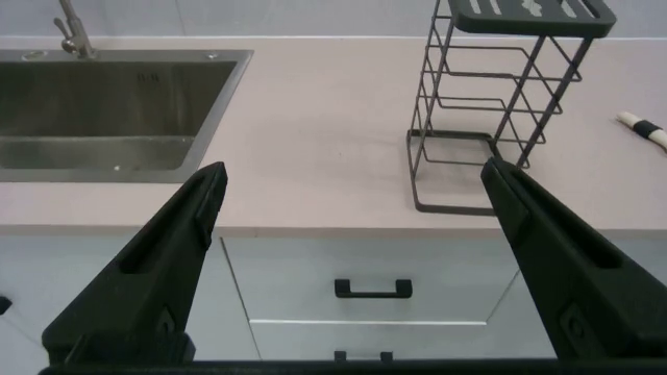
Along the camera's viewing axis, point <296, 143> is 0.47 meters out.
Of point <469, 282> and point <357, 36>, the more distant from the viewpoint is point <357, 36>.
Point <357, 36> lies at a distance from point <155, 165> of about 0.53 meters.
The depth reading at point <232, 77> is 0.62 meters.
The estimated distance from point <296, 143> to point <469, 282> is 0.30 meters.
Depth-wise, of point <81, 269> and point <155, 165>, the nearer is point <81, 269>.
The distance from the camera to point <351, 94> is 0.58 meters.
